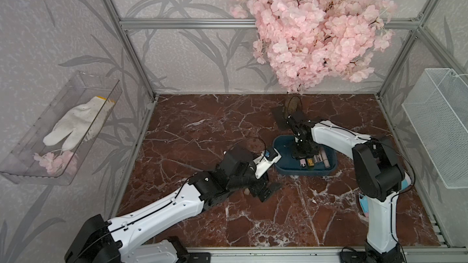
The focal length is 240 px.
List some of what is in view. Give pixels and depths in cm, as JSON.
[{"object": "pink flower sprig on shelf", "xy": [67, 164], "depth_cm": 56.9}, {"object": "white work glove", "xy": [79, 125], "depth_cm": 68.3}, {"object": "pink cherry blossom tree", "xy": [317, 25], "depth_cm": 61.8}]
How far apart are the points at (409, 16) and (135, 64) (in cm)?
117.7
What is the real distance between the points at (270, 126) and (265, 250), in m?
0.502
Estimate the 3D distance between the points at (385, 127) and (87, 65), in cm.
122.5
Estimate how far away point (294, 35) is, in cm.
72.4
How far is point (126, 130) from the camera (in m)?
1.067
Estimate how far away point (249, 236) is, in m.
0.811
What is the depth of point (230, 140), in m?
1.055
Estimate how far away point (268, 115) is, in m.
1.147
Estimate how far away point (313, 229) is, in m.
0.824
